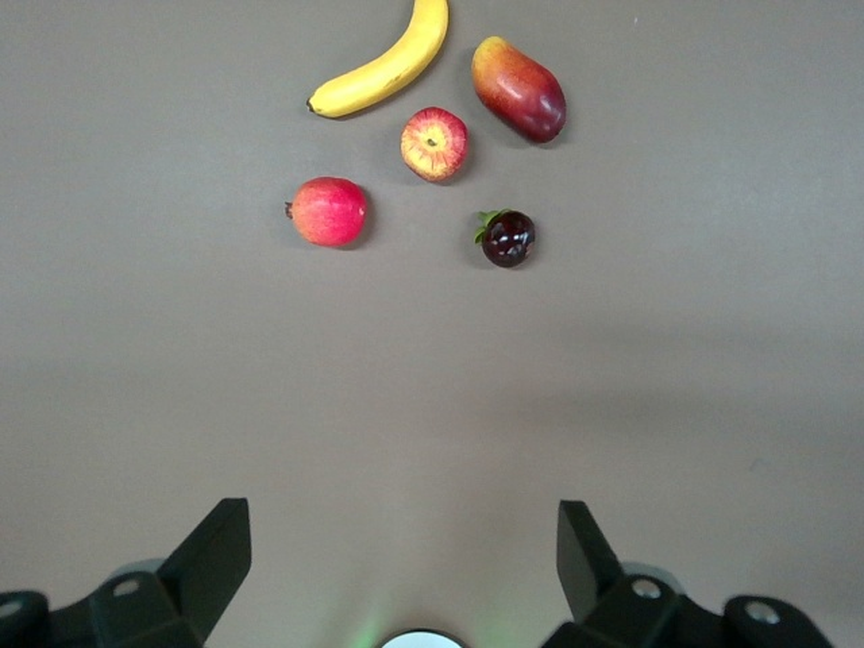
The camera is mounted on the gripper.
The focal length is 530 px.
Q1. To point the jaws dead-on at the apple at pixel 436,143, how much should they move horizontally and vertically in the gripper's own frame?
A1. 1.0 centimetres to the right, 21.8 centimetres up.

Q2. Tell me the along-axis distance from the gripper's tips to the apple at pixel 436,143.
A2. 38.7 centimetres.

